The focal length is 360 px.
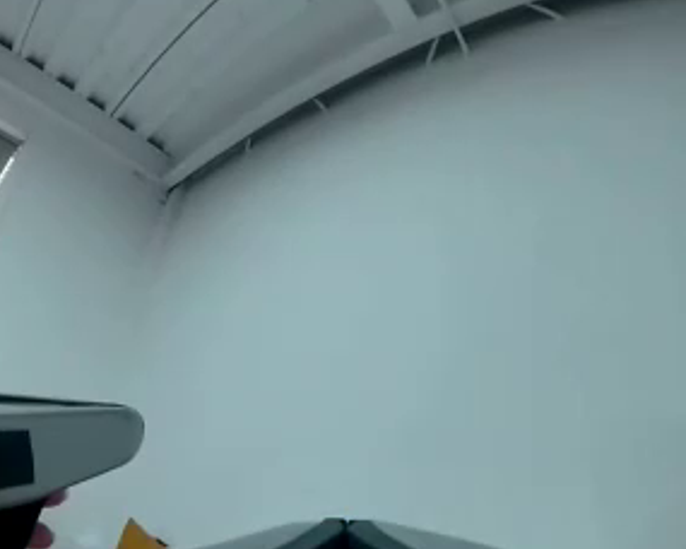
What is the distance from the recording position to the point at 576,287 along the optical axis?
0.777m

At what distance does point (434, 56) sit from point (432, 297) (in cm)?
110.4

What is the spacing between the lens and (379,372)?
980 mm

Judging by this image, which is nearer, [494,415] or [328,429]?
[494,415]

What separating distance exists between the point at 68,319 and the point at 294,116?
61.17 inches

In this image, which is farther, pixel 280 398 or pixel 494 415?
pixel 280 398

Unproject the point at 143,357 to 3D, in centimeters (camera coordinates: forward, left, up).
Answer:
(181.4, 109.1, -41.8)

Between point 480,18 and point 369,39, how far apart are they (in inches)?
17.37

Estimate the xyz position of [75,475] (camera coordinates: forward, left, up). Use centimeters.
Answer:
(10.5, 10.1, -7.0)

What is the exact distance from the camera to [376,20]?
52.72 inches

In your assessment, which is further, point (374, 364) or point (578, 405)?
point (374, 364)

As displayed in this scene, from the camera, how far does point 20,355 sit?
1401 millimetres

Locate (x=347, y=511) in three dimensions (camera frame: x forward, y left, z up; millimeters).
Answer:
(813, -8, -608)

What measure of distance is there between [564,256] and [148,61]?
200.7 centimetres

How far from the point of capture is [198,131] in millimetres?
2026

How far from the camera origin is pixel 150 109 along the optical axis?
1.934m

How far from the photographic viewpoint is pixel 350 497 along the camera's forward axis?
83.1 cm

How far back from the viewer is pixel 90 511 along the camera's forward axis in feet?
4.707

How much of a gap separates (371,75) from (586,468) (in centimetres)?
172.6

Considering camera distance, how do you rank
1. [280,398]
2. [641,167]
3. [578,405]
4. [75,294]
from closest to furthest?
[578,405] → [641,167] → [280,398] → [75,294]

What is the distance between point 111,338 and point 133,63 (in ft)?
4.665

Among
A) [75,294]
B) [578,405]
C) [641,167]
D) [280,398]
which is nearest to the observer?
[578,405]

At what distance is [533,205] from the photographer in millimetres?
959
